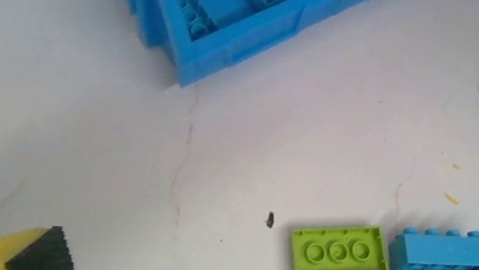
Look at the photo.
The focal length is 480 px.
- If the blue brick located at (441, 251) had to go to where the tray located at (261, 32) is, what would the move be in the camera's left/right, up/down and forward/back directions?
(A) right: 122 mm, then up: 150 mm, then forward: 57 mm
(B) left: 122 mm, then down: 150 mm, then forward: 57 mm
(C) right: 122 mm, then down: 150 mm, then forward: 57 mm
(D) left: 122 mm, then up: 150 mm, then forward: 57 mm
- (D)
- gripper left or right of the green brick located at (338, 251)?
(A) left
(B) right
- (A)
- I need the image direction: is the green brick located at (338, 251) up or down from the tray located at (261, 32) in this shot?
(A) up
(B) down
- (B)
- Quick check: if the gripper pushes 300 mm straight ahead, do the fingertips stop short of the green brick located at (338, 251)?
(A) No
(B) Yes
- (A)
